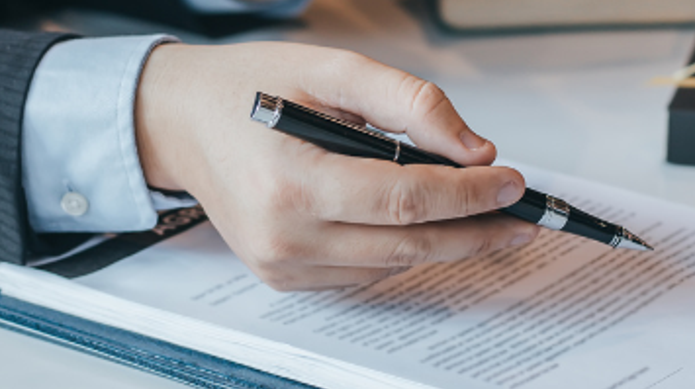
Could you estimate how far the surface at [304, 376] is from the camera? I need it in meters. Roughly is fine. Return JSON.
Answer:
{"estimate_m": 0.62}
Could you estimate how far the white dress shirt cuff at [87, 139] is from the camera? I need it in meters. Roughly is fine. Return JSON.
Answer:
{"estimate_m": 0.70}
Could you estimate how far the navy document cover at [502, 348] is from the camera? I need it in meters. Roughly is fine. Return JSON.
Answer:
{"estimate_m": 0.62}
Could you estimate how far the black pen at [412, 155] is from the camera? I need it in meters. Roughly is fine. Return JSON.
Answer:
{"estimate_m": 0.64}
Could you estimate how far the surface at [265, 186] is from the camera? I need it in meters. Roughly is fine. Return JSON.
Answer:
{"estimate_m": 0.63}
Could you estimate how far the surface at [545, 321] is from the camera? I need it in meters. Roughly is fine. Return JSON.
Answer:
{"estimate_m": 0.64}
